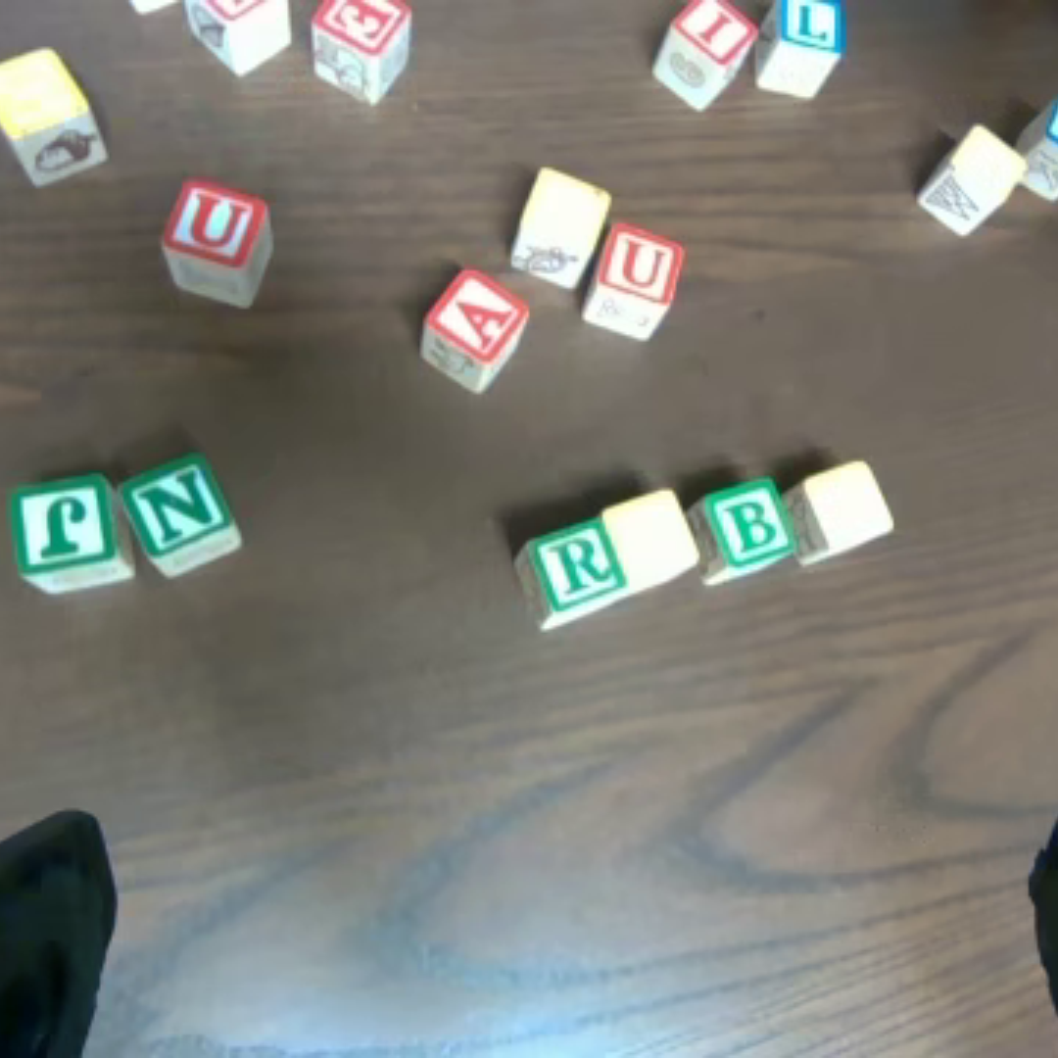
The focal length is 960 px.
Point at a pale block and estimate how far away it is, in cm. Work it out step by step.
Pixel: (568, 207)
Opposite edges: (541, 278), (578, 179)
Span in the image = √((578 − 541)² + (278 − 179)²) = 106 px
Real span ≈ 4.1 cm
Distance = focal length × real span ÷ span in the image = 960 × 4.1 ÷ 106 = 37.1 cm
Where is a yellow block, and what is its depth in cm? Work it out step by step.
Pixel: (24, 86)
Opposite edges: (15, 58), (46, 128)
Span in the image = √((46 − 15)² + (128 − 58)²) = 77 px
Real span ≈ 2.8 cm
Distance = focal length × real span ÷ span in the image = 960 × 2.8 ÷ 77 = 34.9 cm
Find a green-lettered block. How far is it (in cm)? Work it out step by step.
Pixel: (177, 509)
Opposite edges: (158, 467), (201, 563)
Span in the image = √((201 − 158)² + (563 − 467)²) = 105 px
Real span ≈ 3.5 cm
Distance = focal length × real span ÷ span in the image = 960 × 3.5 ÷ 105 = 32.0 cm
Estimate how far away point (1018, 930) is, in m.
0.373
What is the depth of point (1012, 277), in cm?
45.4
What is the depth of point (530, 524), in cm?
37.3
